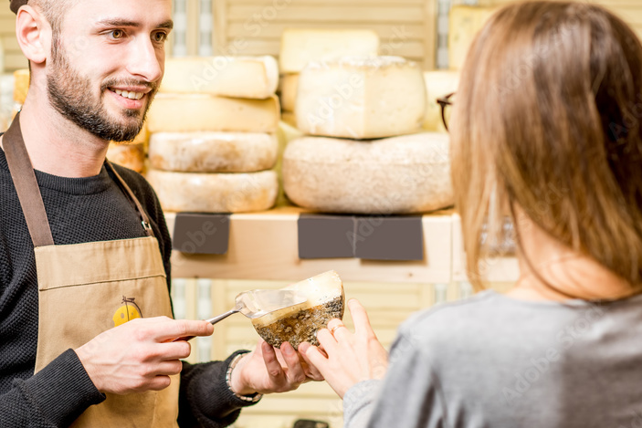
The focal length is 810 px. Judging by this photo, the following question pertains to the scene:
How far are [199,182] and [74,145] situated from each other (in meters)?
0.54

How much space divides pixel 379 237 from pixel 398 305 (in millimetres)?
1137

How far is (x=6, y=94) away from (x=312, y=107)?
740mm

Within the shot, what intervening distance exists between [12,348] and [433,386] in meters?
0.67

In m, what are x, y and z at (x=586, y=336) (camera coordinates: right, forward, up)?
(0.23, 0.69, -0.10)

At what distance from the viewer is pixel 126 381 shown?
1.06 m

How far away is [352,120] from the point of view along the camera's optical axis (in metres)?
1.73

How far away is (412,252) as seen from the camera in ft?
5.51

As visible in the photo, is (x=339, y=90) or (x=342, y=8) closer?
(x=339, y=90)

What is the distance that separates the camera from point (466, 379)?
0.68 meters

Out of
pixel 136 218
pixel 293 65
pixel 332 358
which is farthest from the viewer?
pixel 293 65

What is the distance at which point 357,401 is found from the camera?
33.0 inches

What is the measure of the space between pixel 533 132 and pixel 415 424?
10.6 inches

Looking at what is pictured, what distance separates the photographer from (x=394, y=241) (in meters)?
1.69

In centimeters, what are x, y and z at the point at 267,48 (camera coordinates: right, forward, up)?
(-18, 266, 54)

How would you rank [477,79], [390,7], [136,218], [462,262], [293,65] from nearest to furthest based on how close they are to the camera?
[477,79] < [136,218] < [462,262] < [293,65] < [390,7]

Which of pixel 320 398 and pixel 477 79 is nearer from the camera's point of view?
pixel 477 79

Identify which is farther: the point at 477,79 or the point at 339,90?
the point at 339,90

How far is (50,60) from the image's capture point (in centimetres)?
119

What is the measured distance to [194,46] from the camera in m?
2.65

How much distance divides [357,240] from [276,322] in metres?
0.56

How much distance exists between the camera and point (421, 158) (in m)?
1.71

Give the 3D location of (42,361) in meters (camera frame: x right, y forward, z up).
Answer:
(-0.39, 1.11, -0.20)
